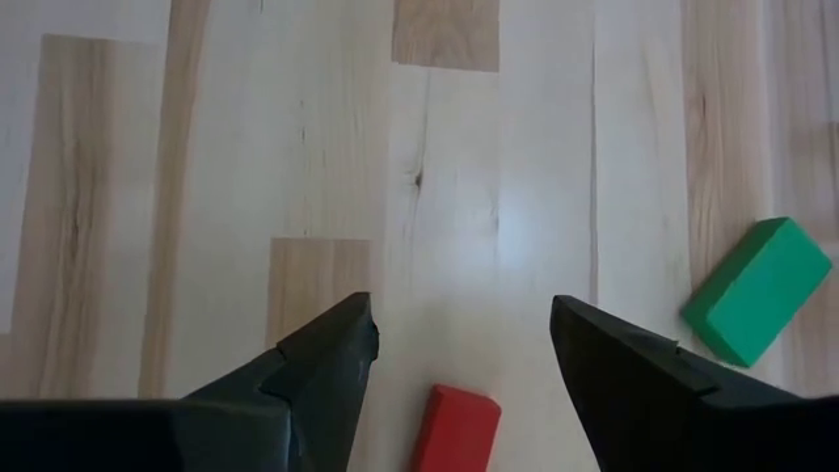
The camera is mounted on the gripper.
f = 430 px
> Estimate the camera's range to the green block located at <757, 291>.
17.1 centimeters.
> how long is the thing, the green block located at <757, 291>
6.3 centimeters.
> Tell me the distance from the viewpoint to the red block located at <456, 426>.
15.0 centimeters.
